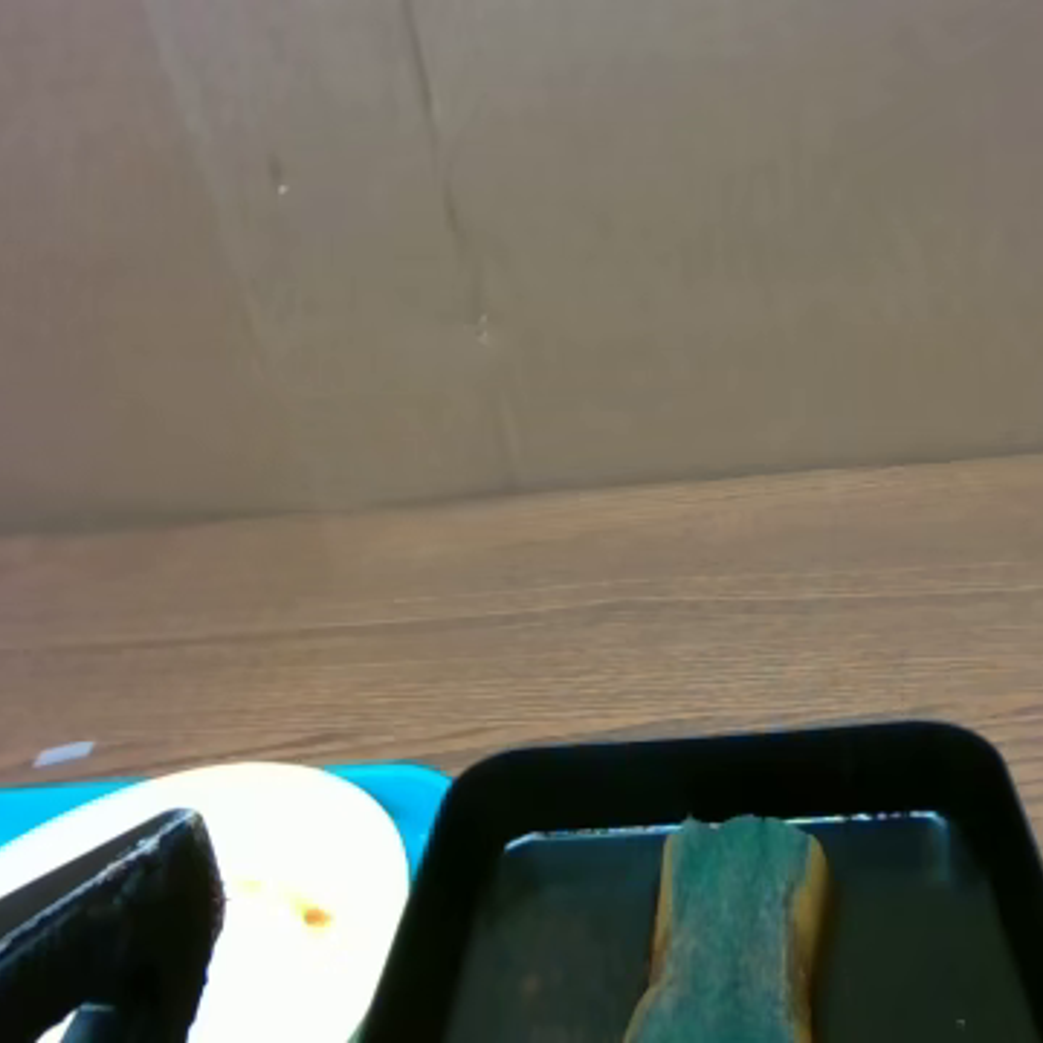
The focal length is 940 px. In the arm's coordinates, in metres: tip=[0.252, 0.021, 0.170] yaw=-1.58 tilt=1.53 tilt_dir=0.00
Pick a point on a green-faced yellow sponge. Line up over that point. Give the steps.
Green-faced yellow sponge: at (740, 867)
Where the gripper would land: below the picture
Gap right in the picture ≈ 0.003 m
Gap up in the picture ≈ 0.141 m
Picture right, in the arm's axes = (cos(yaw), sin(yaw)) = (cos(-1.58), sin(-1.58)) = (-0.009, -1.000)
Picture up, in the arm's axes = (-sin(yaw), cos(yaw)) = (1.000, -0.009)
Move = gap right × picture right + gap up × picture up = 0.003 × (-0.009, -1.000) + 0.141 × (1.000, -0.009) = (0.141, -0.004) m
Target = tip + move = (0.252, 0.021) + (0.141, -0.004) = (0.393, 0.017) m
Length of the move = √(0.141² + (-0.004)²) = 0.141 m
Lined up before the move (within 0.02 m)? 0.141 ≥ 0.02, so no
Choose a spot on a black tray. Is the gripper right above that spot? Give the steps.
Black tray: at (528, 922)
Where the gripper would land: below the picture
Gap right in the picture ≈ -0.070 m
Gap up in the picture ≈ 0.152 m
Picture right, in the arm's axes = (cos(yaw), sin(yaw)) = (cos(-1.58), sin(-1.58)) = (-0.009, -1.000)
Picture up, in the arm's axes = (-sin(yaw), cos(yaw)) = (1.000, -0.009)
Move = gap right × picture right + gap up × picture up = -0.070 × (-0.009, -1.000) + 0.152 × (1.000, -0.009) = (0.153, 0.069) m
Target = tip + move = (0.252, 0.021) + (0.153, 0.069) = (0.405, 0.090) m
Length of the move = √(0.153² + 0.069²) = 0.168 m
Lined up (within 0.02 m)? 0.168 ≥ 0.02, so no
